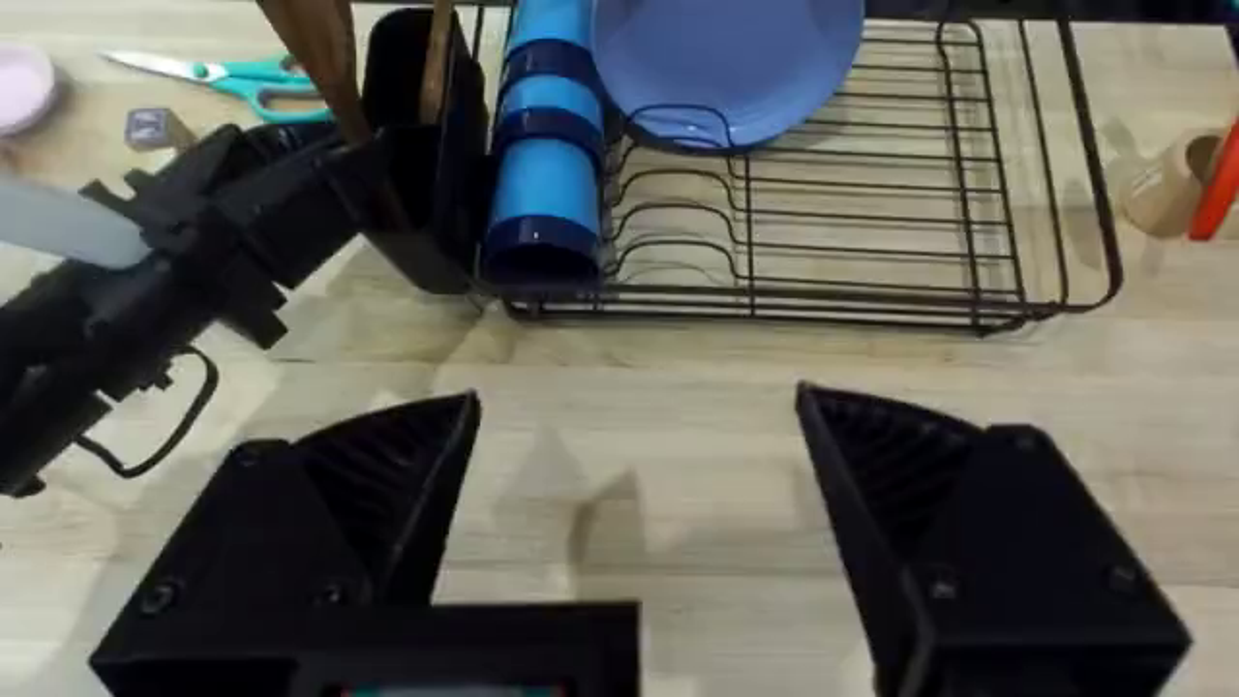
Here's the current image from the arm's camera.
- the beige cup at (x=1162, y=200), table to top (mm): 59
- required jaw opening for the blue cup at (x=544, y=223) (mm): 65
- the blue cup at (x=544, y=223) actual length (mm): 93
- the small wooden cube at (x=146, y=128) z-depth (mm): 519
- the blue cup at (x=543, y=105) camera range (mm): 458
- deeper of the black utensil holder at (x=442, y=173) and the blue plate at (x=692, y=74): blue plate
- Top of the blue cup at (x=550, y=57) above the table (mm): 93
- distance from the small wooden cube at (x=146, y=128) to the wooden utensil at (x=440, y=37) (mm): 255
